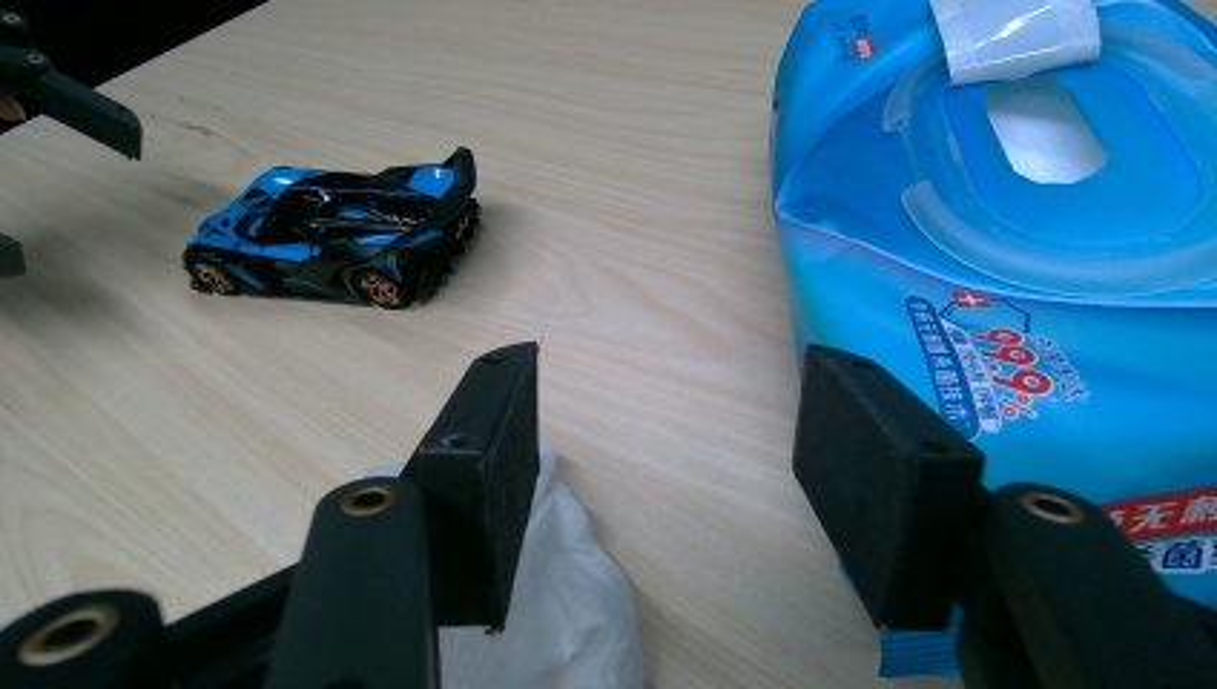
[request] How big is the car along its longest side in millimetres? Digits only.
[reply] 130
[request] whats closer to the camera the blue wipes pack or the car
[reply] blue wipes pack
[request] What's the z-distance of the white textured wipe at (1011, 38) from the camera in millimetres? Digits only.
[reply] 179
